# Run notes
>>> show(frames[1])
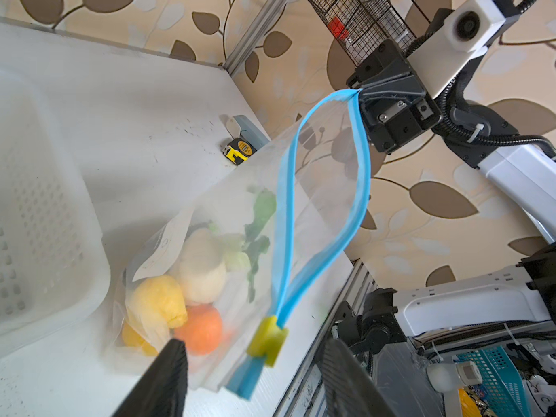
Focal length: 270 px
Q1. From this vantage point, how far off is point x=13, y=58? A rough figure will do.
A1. 15 inches

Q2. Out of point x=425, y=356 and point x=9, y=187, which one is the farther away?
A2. Point x=425, y=356

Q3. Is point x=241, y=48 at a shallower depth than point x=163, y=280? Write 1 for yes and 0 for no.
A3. 0

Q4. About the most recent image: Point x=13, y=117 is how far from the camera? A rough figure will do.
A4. 11 inches

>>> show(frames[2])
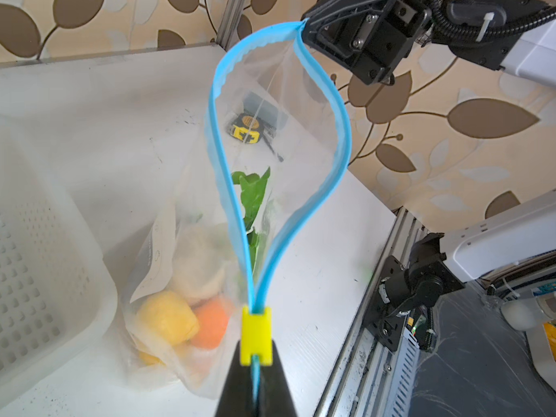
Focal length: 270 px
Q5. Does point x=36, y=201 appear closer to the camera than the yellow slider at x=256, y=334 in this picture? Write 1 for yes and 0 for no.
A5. 0

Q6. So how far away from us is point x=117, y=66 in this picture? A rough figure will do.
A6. 21 inches

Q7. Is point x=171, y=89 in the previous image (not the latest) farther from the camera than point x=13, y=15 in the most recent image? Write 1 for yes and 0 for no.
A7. 1

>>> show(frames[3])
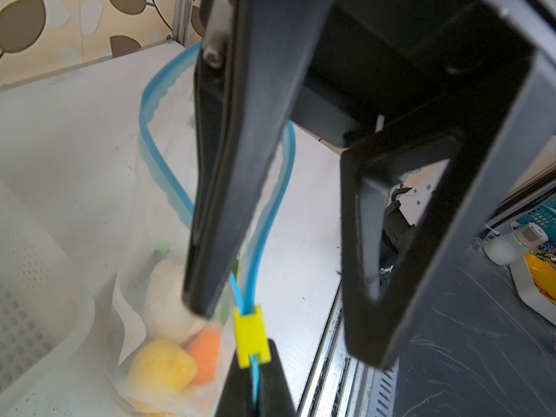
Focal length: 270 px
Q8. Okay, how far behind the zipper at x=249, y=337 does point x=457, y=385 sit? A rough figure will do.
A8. 16 inches

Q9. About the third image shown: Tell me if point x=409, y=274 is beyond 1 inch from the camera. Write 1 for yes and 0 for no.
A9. 1

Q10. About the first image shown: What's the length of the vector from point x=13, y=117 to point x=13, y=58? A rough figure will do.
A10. 7 inches

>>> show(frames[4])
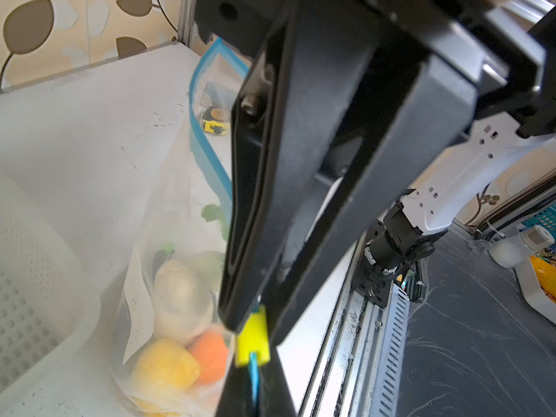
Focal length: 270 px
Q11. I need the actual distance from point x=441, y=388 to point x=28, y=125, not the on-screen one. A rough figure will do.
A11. 32 inches

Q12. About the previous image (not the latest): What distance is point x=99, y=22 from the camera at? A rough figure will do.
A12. 23 inches

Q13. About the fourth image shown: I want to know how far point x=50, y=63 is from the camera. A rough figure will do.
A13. 21 inches

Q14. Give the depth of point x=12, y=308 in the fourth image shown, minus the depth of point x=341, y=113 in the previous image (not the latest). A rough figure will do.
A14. 8 inches

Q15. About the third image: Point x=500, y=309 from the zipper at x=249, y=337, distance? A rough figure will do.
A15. 31 inches

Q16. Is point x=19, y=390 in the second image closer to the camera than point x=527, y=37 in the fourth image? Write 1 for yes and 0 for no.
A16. 0

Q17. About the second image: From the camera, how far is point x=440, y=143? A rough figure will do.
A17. 27 inches

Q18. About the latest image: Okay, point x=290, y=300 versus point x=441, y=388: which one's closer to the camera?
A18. Point x=290, y=300

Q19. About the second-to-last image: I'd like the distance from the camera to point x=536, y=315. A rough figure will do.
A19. 27 inches

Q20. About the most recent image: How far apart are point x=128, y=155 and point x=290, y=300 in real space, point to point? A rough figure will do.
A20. 20 inches

